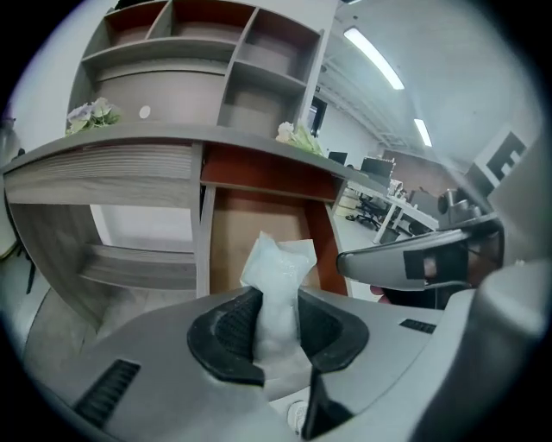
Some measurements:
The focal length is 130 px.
depth reading for the spot at pixel 285,154 = 5.1 in
viewer distance to the drawer at 251,234 = 7.6 in
wad position in the image = 276,260
